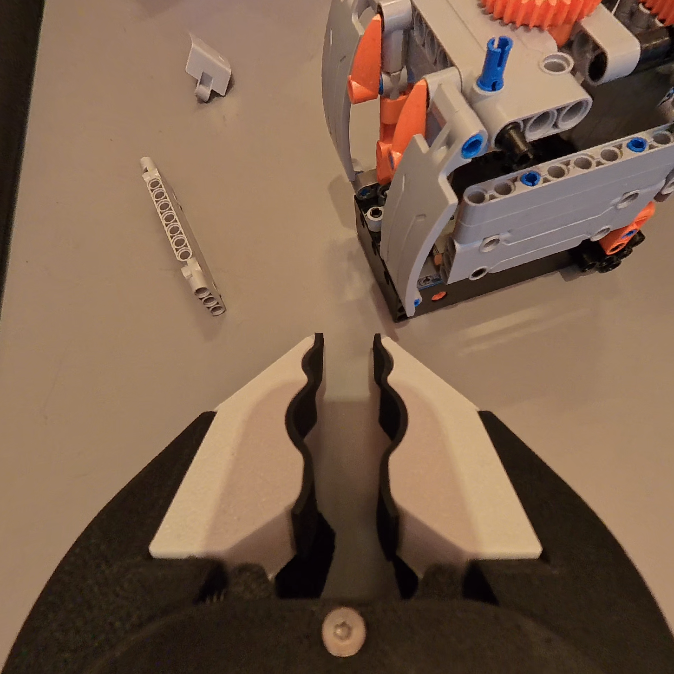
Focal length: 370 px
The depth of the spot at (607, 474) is 13.6cm.
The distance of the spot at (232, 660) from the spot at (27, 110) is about 35.1cm.
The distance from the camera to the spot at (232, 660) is 4.3cm.
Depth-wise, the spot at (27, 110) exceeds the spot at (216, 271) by 7.1cm.
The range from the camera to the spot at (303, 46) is 26.7cm.
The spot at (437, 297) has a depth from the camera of 16.2cm.
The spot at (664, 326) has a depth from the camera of 15.8cm.
